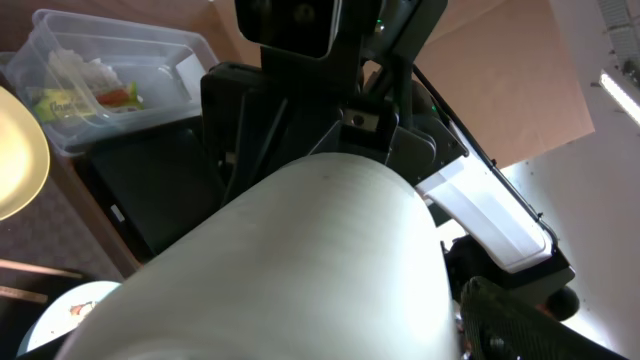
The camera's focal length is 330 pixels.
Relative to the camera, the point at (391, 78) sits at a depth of 22.4 cm.
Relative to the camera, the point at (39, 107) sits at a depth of 39.0 cm.
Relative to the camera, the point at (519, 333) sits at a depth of 6.9 cm.
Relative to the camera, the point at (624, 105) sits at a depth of 307.3 cm.
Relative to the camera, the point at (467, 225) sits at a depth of 30.7 cm.
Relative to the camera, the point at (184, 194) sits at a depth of 55.2 cm.
